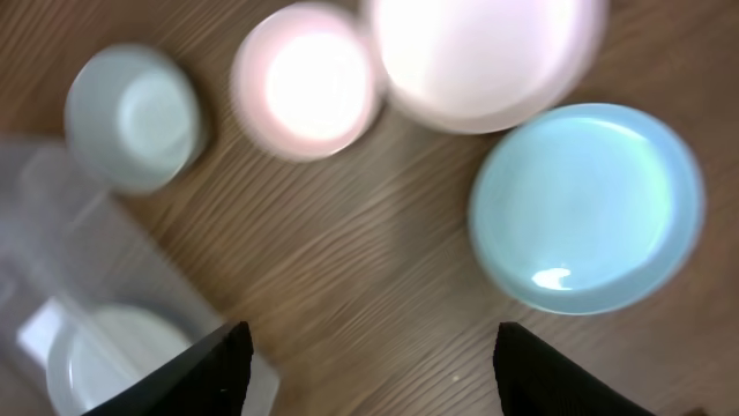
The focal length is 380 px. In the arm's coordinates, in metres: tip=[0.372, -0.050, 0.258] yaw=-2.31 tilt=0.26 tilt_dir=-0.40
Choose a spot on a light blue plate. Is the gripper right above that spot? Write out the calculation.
Light blue plate: pixel (586, 212)
Spot straight below the gripper: (393, 192)
Gap right in the picture: about 0.175 m
Gap up in the picture: about -0.015 m
Picture right, in the arm's axes = (cos(yaw), sin(yaw)) = (cos(-2.31), sin(-2.31)) = (-0.674, -0.739)
Picture up, in the arm's axes = (-sin(yaw), cos(yaw)) = (0.739, -0.674)
Move = gap right * picture right + gap up * picture up = 0.175 * (-0.674, -0.739) + (-0.015) * (0.739, -0.674) = (-0.129, -0.119) m
Target = tip + move = (0.372, -0.050) + (-0.129, -0.119) = (0.243, -0.169) m
Length of the move = sqrt((-0.129)^2 + (-0.119)^2) = 0.176 m
Lined up (within 0.02 m)? 0.176 >= 0.02, so no
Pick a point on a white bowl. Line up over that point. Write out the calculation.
White bowl: pixel (132, 111)
Spot straight below the gripper: (393, 192)
Gap right in the picture: about -0.262 m
Gap up in the picture: about 0.077 m
Picture right, in the arm's axes = (cos(yaw), sin(yaw)) = (cos(-2.31), sin(-2.31)) = (-0.674, -0.739)
Picture up, in the arm's axes = (-sin(yaw), cos(yaw)) = (0.739, -0.674)
Move = gap right * picture right + gap up * picture up = -0.262 * (-0.674, -0.739) + 0.077 * (0.739, -0.674) = (0.233, 0.142) m
Target = tip + move = (0.372, -0.050) + (0.233, 0.142) = (0.605, 0.092) m
Length of the move = sqrt(0.233^2 + 0.142^2) = 0.273 m
Lined up to begin with (within 0.02 m)? 0.273 >= 0.02, so no
